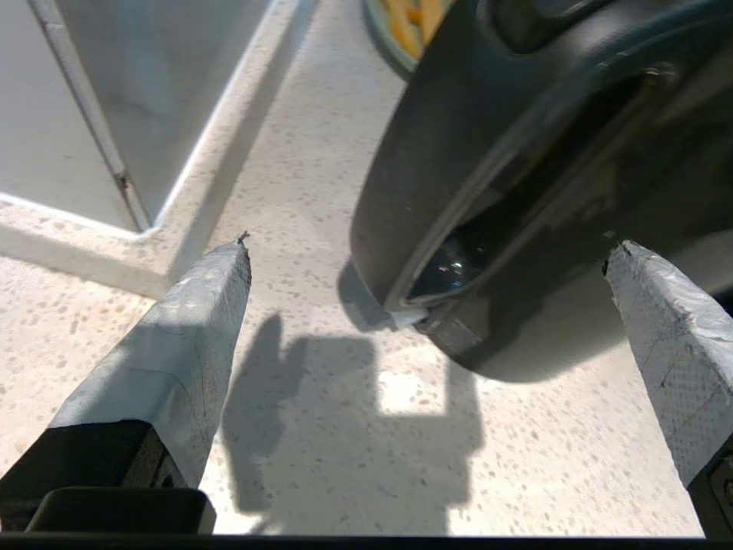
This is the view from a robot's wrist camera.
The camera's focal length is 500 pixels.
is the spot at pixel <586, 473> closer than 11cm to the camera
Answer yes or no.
no
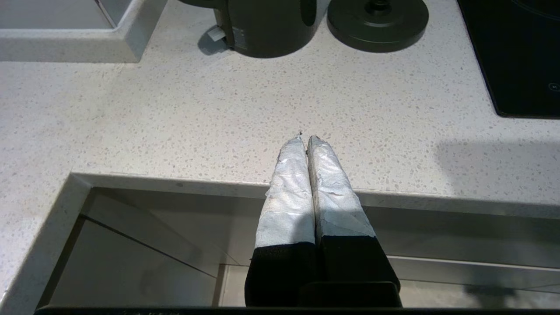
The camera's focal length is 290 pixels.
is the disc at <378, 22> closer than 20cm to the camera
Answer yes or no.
no
